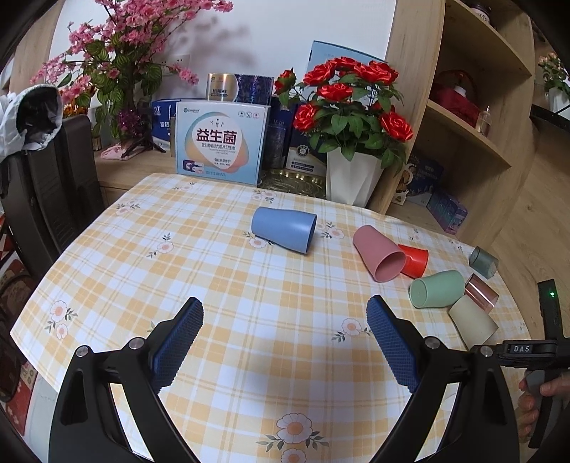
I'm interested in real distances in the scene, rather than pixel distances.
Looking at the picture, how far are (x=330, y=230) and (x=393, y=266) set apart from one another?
163 millimetres

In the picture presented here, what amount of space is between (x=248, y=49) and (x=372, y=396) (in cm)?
103.7

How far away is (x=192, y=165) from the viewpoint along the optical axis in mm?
622

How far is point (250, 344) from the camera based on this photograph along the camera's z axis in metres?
0.249

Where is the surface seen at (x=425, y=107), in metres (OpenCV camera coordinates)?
(0.336, -0.308, 0.372)

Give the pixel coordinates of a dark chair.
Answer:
(46, 192)

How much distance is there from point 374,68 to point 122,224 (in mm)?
604

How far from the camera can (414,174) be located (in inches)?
26.83

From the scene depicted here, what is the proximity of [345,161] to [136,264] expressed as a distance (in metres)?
0.496

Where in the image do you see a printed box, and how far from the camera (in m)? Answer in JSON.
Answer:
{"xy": [221, 142], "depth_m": 0.575}

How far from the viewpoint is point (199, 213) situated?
0.444 metres

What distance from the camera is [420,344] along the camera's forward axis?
0.220ft

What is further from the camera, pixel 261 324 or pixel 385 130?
pixel 385 130

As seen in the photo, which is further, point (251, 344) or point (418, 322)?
point (418, 322)

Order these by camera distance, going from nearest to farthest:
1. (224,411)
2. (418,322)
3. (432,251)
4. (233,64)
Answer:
1. (224,411)
2. (418,322)
3. (432,251)
4. (233,64)

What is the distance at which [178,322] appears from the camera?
83 mm

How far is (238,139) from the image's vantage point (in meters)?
0.567

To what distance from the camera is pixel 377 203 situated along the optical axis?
575 millimetres

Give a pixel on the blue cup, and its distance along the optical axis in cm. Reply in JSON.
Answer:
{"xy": [283, 229], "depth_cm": 36.9}

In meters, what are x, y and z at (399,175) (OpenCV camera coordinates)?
(0.296, -0.157, 0.488)
